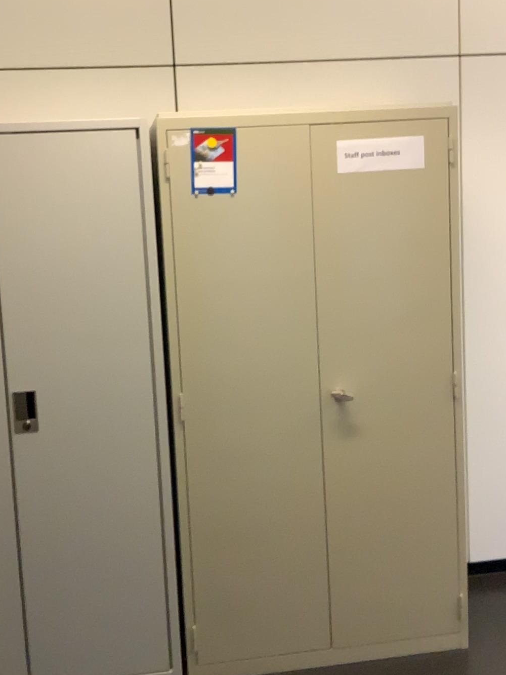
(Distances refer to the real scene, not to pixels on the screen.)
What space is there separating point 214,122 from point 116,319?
27.8 inches

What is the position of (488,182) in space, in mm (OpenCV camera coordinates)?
(944, -623, 3275)

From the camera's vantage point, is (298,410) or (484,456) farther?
(484,456)

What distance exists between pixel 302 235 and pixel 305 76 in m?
0.80

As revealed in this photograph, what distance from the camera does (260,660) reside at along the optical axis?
2.87 metres

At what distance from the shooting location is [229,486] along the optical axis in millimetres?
2754

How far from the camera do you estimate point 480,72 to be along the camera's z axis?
10.5 feet

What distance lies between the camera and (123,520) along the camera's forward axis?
2677 millimetres

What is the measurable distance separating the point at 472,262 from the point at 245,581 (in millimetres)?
1480

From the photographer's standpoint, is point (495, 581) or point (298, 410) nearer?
point (298, 410)

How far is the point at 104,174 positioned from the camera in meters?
2.49

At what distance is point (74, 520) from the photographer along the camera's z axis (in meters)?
2.65

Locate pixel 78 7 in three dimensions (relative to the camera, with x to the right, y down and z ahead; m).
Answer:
(-0.64, -1.21, 2.89)

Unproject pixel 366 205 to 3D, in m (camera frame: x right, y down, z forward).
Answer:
(0.38, -0.44, 2.68)

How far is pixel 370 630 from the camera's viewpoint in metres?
2.92

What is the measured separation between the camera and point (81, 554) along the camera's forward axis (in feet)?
8.76

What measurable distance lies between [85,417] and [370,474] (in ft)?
3.23

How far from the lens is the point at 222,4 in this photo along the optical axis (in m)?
2.99

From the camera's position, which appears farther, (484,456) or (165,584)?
(484,456)

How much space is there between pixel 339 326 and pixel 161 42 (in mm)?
1263

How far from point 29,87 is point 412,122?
4.53 ft
